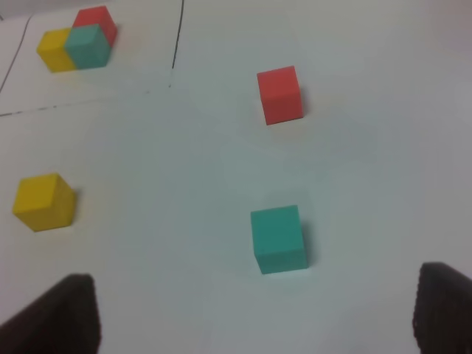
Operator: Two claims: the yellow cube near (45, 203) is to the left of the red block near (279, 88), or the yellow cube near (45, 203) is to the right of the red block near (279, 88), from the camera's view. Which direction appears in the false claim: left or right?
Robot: Right.
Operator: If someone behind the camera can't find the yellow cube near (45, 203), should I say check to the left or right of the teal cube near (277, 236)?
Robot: Left.
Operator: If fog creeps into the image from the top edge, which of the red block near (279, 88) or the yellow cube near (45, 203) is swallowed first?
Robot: The red block.
